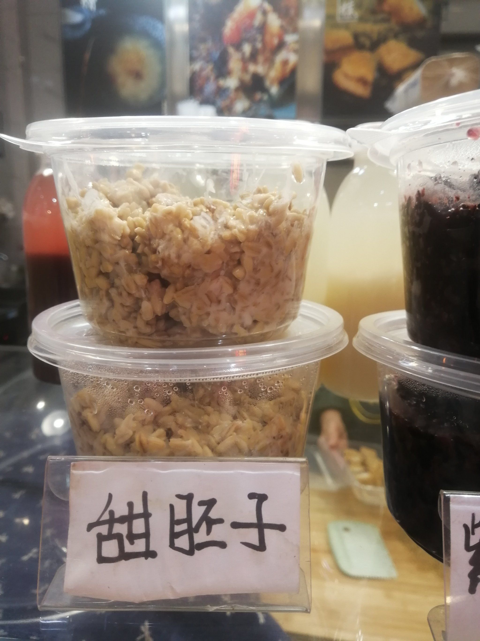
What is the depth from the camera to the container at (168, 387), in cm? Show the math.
Opposite edges: (27, 345), (344, 345)
Real size across the view ≈ 13.4 cm
Size in pixels = 344 − 27 = 317 px
Focal length ≈ 500 px
Distance from the camera = focal length × real size ÷ size in pixels = 500 × 13.4 ÷ 317 = 21.1 cm
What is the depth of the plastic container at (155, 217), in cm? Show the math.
Opposite edges: (2, 138), (348, 138)
Real size across the view ≈ 14.4 cm
Size in pixels = 348 − 2 = 346 px
Distance from the camera = focal length × real size ÷ size in pixels = 500 × 14.4 ÷ 346 = 20.8 cm
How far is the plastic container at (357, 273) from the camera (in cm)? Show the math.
Opposite edges: (361, 144), (347, 398)
Real size across the view ≈ 16.9 cm
Size in pixels = √((361 − 347)² + (398 − 144)²) = 254 px
Distance from the camera = focal length × real size ÷ size in pixels = 500 × 16.9 ÷ 254 = 33.3 cm
